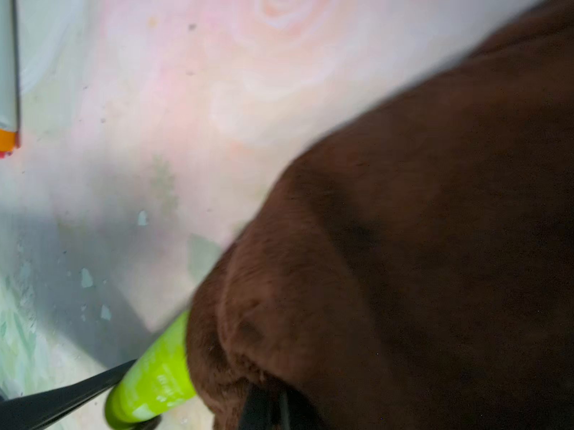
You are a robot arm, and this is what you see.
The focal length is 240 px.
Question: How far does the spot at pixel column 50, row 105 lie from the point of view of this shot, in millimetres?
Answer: around 199 millimetres

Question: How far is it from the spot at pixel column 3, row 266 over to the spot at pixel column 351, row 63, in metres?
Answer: around 0.471 metres

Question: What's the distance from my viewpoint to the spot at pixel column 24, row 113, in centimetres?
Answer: around 22.4 centimetres

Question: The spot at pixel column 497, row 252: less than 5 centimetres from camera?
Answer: no

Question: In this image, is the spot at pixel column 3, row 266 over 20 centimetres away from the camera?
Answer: yes

